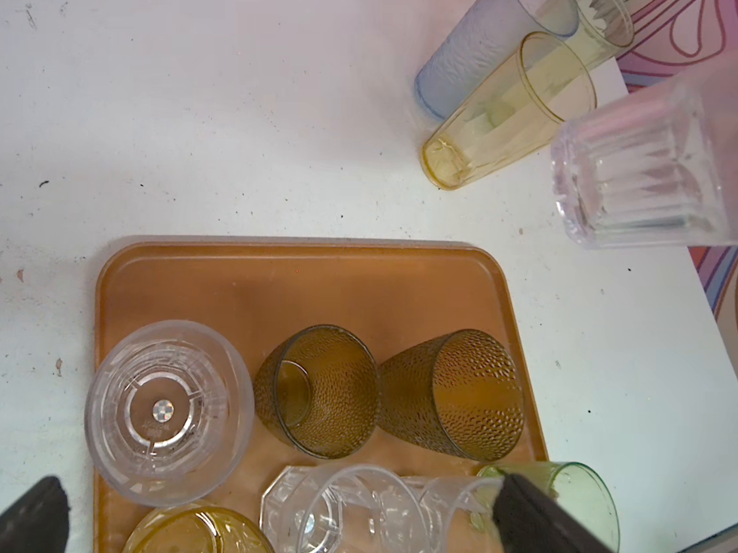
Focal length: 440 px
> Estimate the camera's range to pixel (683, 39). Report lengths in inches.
about 29.7in
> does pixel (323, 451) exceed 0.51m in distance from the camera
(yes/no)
no
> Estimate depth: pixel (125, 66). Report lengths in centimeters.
about 33.1cm
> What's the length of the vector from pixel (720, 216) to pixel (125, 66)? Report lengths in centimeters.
about 39.0cm
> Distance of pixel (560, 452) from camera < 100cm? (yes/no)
yes
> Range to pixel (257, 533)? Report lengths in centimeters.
about 22.0cm
